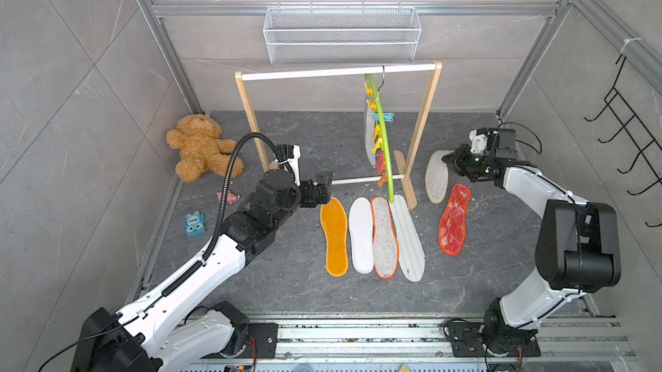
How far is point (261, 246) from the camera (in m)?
0.566
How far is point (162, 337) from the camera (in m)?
0.429
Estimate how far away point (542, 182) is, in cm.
59.2
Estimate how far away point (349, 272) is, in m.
0.854
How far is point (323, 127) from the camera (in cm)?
118.8
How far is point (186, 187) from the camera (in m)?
1.030
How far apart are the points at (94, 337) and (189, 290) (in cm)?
11.2
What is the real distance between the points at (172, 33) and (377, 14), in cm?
64.7
